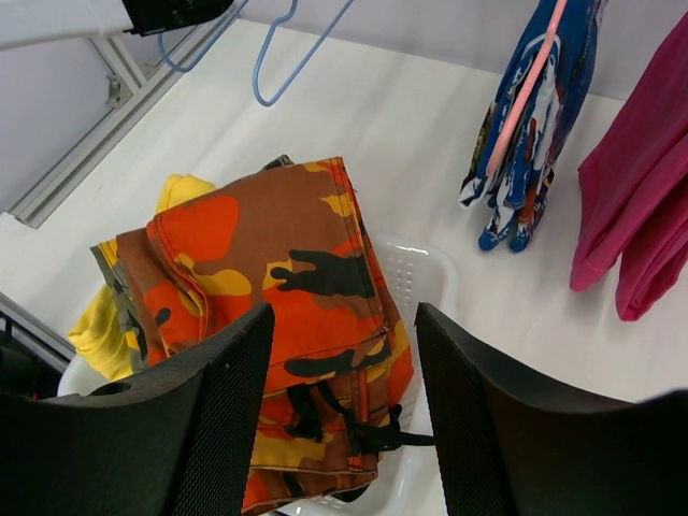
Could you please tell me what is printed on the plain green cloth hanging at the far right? The cloth hanging at the far right is actually a plain magenta-pink, not green.
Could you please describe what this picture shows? A gripper's two dark ribbed fingers are over a white basket holding camouflage-patterned and yellow fabric, with other cloths and hangers hanging above a white surface.
Which lies at a shorter distance from the camera: the point at (300, 377) or the point at (511, 328)? point at (300, 377)
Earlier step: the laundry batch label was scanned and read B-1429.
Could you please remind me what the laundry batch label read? It read B-1429.
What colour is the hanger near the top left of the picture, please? The hanger is light blue.
